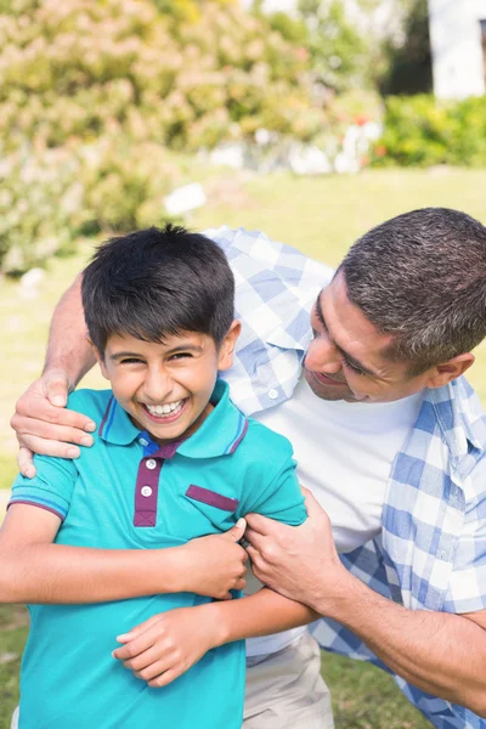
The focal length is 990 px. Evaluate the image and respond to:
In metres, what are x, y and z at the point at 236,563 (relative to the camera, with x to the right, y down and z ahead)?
(-0.02, 0.45, 2.24)

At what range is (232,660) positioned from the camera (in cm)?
232

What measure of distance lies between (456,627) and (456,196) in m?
11.6

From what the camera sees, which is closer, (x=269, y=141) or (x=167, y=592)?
(x=167, y=592)

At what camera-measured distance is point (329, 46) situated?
23984 mm

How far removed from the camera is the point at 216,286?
2215mm

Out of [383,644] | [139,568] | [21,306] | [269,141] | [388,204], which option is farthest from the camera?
[269,141]

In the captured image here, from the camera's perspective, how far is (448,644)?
253cm

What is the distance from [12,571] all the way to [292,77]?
56.9ft

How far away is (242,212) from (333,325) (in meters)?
10.7

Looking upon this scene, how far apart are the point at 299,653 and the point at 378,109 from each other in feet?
60.0

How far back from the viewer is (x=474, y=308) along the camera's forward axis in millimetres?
2555

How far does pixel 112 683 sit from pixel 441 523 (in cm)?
100

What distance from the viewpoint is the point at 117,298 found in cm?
212

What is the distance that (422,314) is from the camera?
2529 mm

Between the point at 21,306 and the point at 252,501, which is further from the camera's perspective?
the point at 21,306

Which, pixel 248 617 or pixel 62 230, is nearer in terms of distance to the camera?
pixel 248 617

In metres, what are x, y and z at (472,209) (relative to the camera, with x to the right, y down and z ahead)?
(2.87, -1.94, 12.45)

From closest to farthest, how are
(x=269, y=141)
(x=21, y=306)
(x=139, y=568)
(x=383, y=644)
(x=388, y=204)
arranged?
1. (x=139, y=568)
2. (x=383, y=644)
3. (x=21, y=306)
4. (x=388, y=204)
5. (x=269, y=141)

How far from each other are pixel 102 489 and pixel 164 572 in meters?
0.24

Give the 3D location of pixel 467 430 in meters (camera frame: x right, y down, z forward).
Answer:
(0.60, 0.18, 2.66)

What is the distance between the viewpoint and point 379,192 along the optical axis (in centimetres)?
1412

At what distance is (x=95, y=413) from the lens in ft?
7.61
